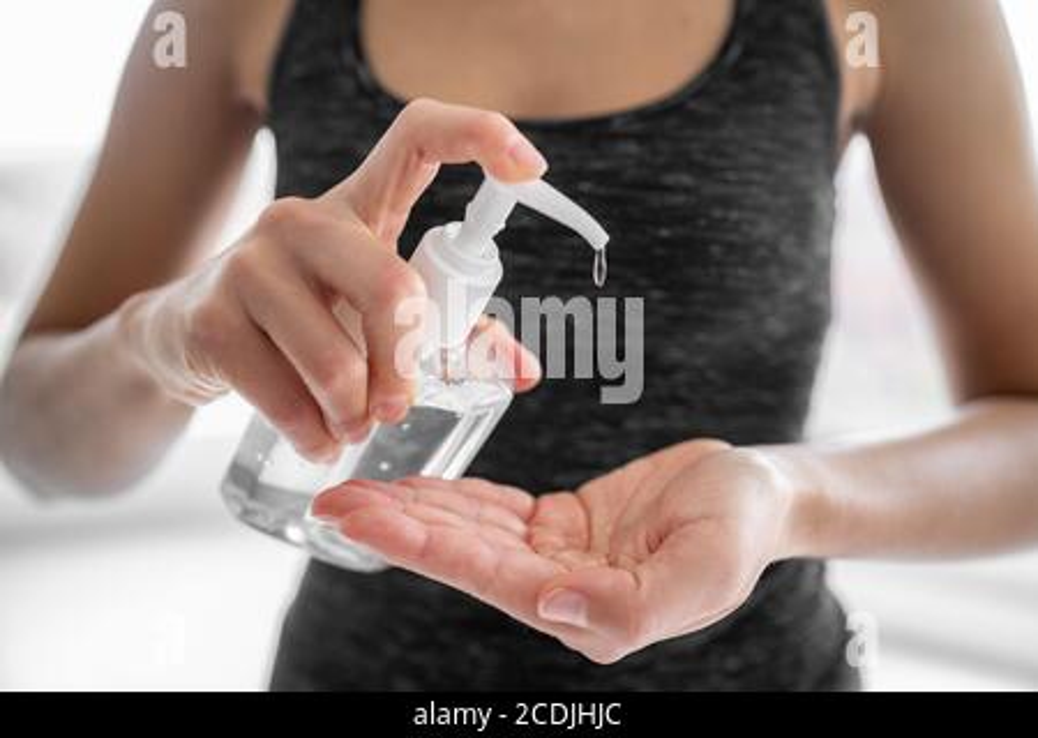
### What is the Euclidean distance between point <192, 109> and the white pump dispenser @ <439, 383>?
Approx. 160 millimetres.

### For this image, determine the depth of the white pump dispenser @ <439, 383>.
Approx. 500 millimetres.

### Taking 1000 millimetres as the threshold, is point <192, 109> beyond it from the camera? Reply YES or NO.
NO.

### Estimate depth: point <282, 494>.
Approx. 556 millimetres.

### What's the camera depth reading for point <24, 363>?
Approx. 598 millimetres.

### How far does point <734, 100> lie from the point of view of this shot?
Approx. 576 millimetres.

